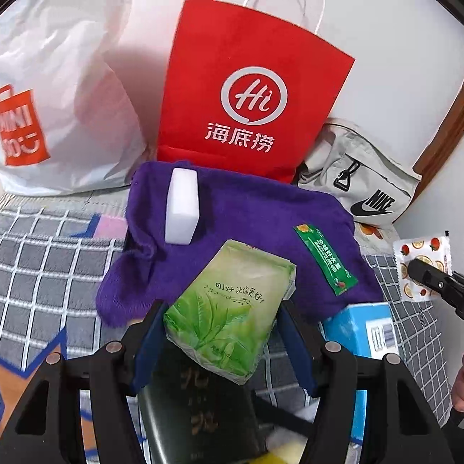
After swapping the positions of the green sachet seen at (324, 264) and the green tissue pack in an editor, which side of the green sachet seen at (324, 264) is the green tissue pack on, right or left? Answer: right
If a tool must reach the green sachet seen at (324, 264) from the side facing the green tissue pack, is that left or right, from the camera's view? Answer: left
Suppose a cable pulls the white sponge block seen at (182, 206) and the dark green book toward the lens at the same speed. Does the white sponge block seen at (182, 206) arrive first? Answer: no
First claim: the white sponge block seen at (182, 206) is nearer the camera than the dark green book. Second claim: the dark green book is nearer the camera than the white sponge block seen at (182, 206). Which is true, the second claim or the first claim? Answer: the second claim
